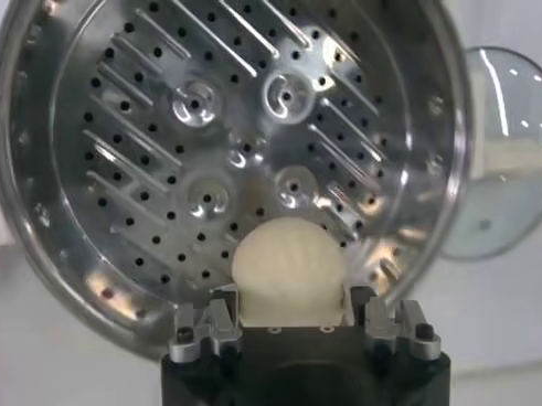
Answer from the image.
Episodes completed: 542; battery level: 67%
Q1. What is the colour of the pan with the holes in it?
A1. The pan is silver.

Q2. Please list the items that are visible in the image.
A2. Perforated metal steamer, pale bun-like item, glass lid, black gripper

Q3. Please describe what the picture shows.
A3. A gripper is holding a pale, rounded item over a round metal pan with holes, with a transparent lid lying to the right.

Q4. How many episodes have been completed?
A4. A total of 542 episodes have been completed.

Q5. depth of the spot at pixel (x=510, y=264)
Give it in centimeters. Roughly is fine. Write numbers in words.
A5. fifty-four centimetres

